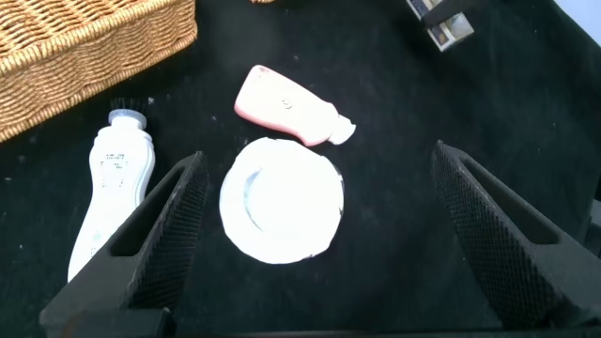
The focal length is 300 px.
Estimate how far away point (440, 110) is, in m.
0.378
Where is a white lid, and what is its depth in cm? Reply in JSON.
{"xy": [282, 211], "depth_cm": 24.1}
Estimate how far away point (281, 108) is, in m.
0.276
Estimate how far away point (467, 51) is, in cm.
43.5
